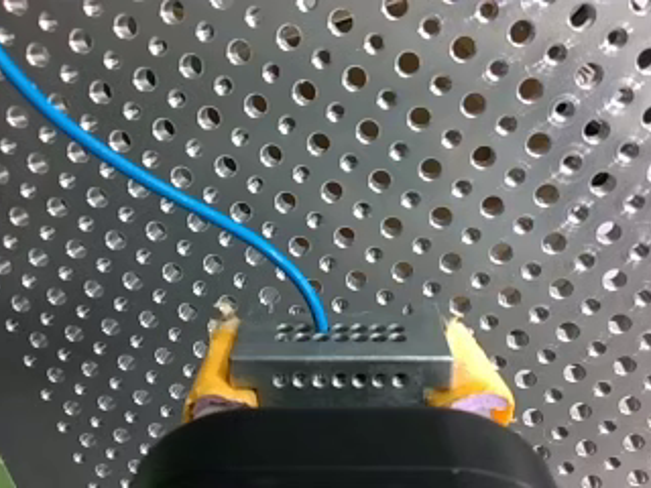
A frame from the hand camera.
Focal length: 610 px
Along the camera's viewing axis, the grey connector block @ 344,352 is one hundred ten millimetres out.
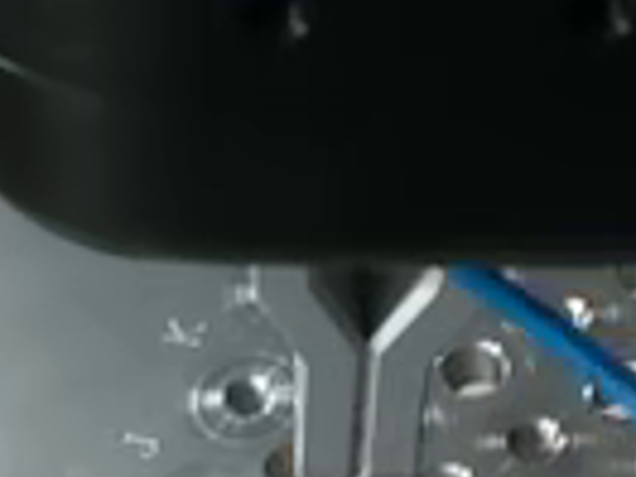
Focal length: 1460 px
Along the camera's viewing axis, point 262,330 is two hundred eleven millimetres out.
